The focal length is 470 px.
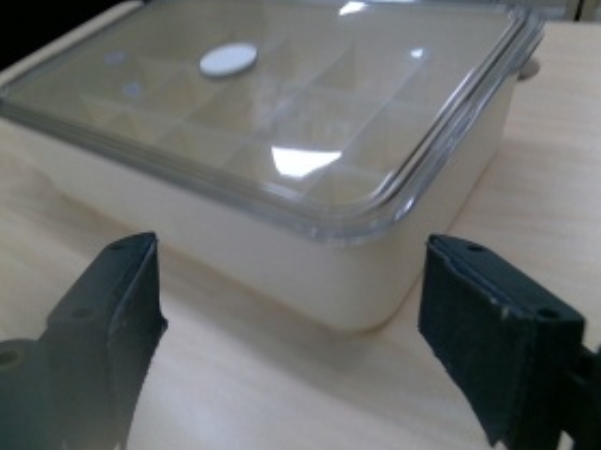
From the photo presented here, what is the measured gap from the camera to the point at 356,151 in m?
0.270

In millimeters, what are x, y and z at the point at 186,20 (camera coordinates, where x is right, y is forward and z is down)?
(-101, 407, -181)

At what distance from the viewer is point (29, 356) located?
0.198ft

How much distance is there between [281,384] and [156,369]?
0.064 m

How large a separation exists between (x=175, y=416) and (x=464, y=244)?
0.165 meters

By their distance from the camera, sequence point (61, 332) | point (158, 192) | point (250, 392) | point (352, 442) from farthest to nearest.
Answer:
point (158, 192)
point (250, 392)
point (352, 442)
point (61, 332)

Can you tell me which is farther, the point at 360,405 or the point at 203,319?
the point at 203,319

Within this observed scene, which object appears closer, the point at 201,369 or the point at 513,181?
the point at 201,369

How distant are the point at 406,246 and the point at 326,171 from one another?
0.065 meters

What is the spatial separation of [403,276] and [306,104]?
0.147 m

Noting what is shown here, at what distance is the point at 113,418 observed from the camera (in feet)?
0.225

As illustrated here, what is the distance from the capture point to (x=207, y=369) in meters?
0.223

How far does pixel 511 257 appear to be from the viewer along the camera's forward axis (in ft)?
0.831

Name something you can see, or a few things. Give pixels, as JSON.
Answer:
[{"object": "lid", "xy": [268, 97]}, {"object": "box", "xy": [300, 246]}]

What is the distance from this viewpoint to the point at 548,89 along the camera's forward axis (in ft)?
1.171

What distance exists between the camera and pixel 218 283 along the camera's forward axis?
0.859 feet

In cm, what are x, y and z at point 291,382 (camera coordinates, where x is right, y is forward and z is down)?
(-0.4, 21.4, 7.2)

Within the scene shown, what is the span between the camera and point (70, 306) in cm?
6.8
